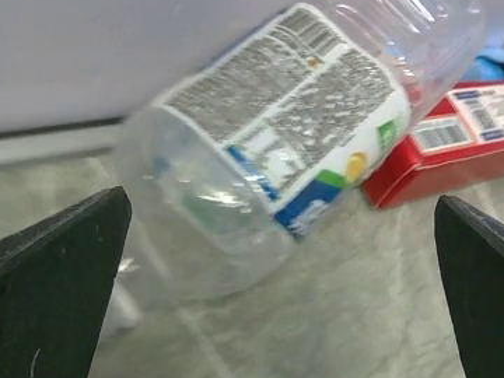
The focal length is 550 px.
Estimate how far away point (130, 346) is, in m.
0.180
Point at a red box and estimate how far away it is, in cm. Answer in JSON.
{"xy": [490, 129], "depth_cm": 30.7}
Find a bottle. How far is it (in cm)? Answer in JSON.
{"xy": [233, 163], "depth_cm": 15.9}
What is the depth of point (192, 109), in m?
0.165
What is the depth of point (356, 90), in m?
0.185
